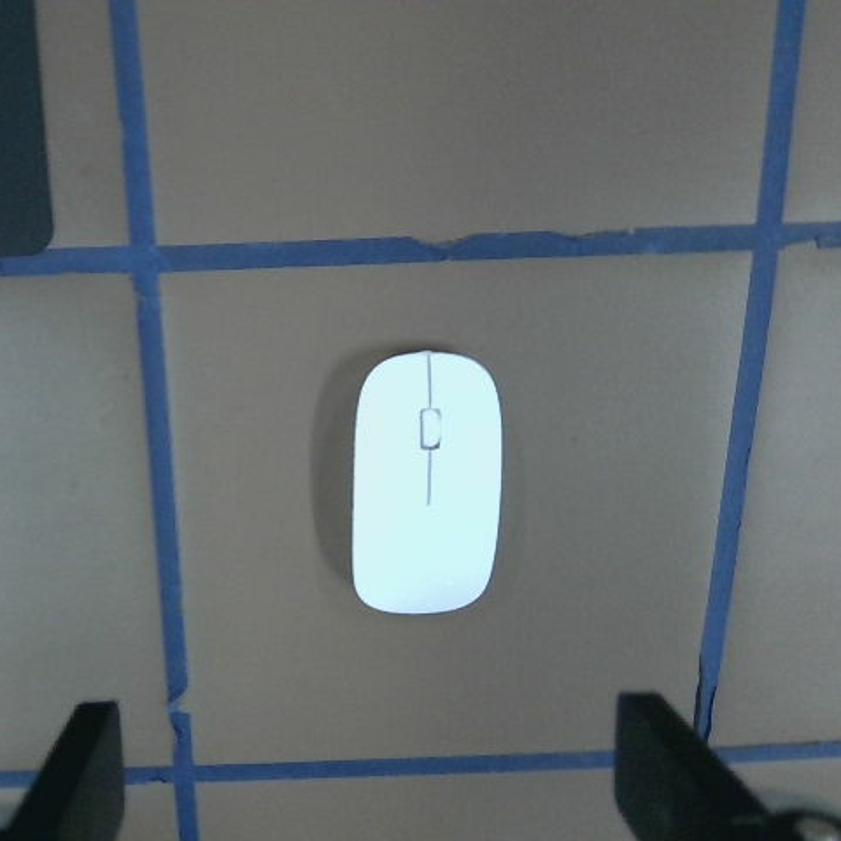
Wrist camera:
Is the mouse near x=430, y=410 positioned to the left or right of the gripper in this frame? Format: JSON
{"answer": "right"}
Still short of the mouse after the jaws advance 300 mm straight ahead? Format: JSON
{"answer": false}
